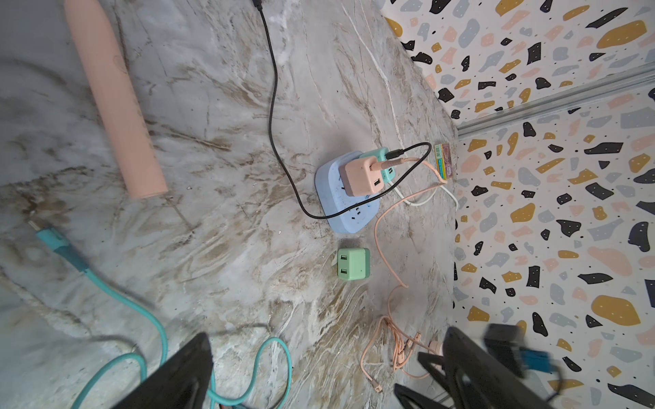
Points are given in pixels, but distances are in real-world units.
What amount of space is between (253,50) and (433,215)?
1.653ft

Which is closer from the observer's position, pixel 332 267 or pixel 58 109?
pixel 58 109

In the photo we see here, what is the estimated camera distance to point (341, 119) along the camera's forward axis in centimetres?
35.4

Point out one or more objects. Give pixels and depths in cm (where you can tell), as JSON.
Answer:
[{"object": "marble tabletop", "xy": [231, 106], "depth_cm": 23.7}, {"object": "black cable", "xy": [272, 106]}, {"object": "teal adapter", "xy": [381, 154], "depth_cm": 28.7}, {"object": "teal cable", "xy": [55, 242]}, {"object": "pink adapter", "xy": [357, 178], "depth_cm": 28.0}, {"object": "blue power strip", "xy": [350, 218], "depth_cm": 31.1}]

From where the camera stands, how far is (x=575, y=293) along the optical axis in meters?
0.540

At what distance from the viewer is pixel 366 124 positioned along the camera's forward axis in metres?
0.399

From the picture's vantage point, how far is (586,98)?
0.586 m

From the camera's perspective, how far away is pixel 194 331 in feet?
0.670

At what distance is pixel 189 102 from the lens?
8.29 inches

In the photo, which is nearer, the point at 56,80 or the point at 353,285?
the point at 56,80

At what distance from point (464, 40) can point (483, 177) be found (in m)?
0.379

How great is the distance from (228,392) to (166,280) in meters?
0.119

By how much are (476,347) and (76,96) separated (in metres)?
0.272

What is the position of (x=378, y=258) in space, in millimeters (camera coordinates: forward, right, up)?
(402, 96, -76)

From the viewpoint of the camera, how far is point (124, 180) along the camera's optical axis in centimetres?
17.7

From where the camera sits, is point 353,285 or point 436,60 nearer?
point 353,285

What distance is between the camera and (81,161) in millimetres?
162

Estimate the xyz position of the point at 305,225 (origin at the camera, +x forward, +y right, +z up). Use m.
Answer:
(0.295, -0.024, -0.016)
